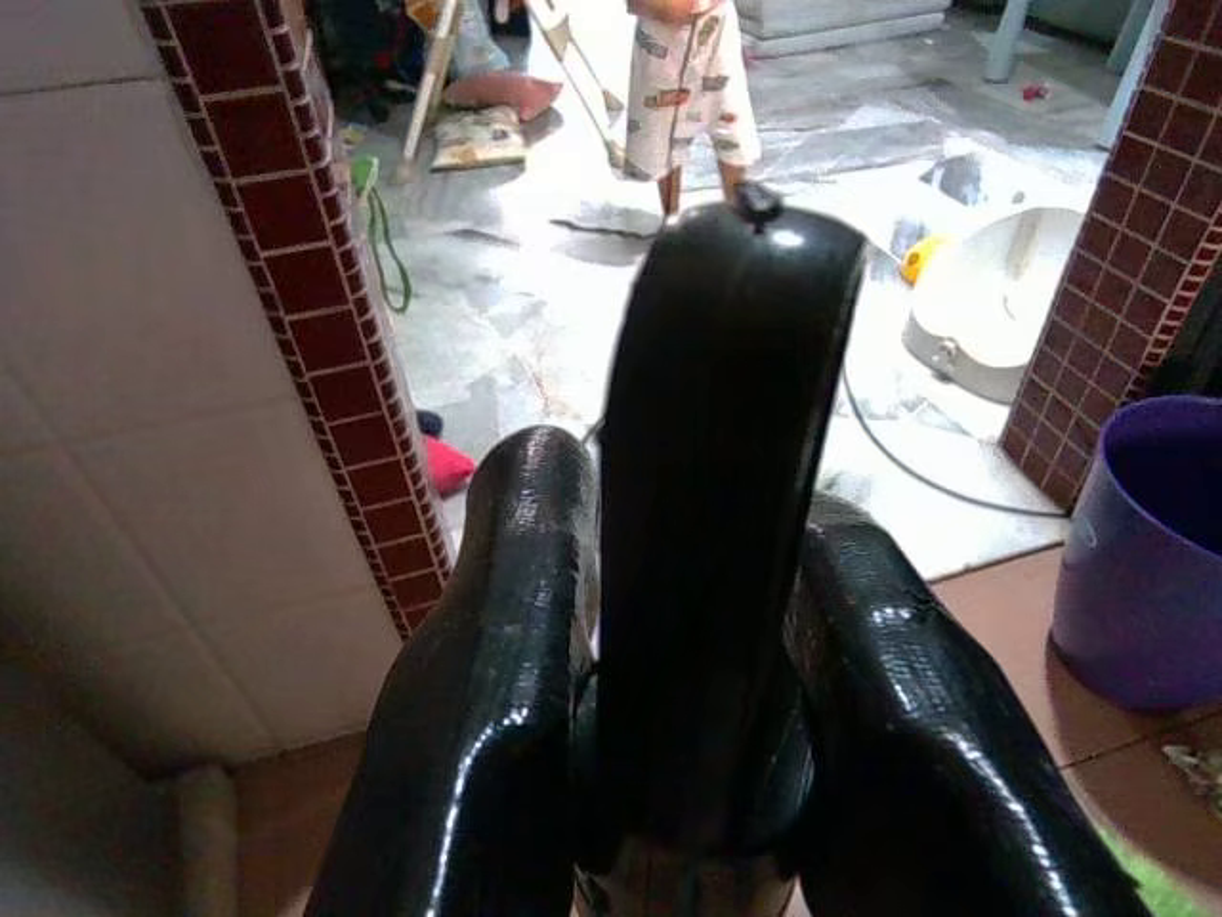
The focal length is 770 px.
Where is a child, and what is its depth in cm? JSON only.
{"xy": [690, 75], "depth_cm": 154.4}
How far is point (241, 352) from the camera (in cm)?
57.4
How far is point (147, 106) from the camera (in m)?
0.452
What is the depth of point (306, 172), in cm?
49.7
